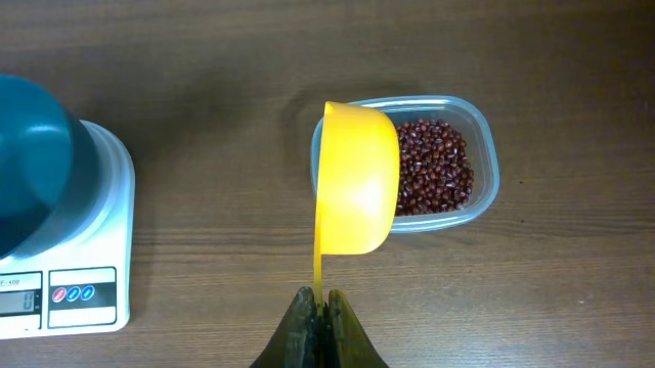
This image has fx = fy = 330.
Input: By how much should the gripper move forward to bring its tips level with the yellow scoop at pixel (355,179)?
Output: 21 millimeters.
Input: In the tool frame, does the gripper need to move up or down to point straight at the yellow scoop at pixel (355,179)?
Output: Up.
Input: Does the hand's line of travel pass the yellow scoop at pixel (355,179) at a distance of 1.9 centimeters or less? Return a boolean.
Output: False
